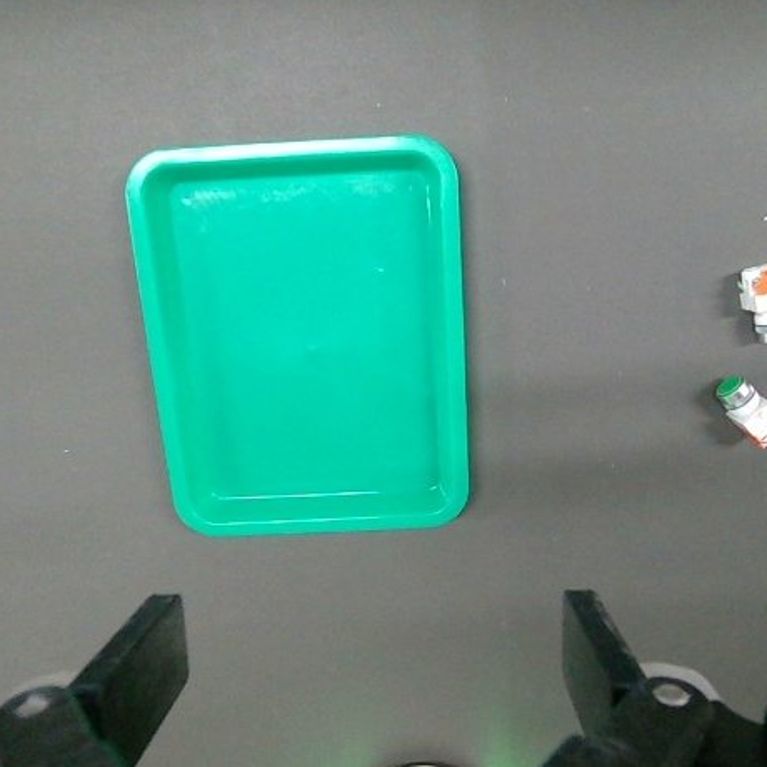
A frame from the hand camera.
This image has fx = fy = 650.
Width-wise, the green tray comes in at 26.1 cm.
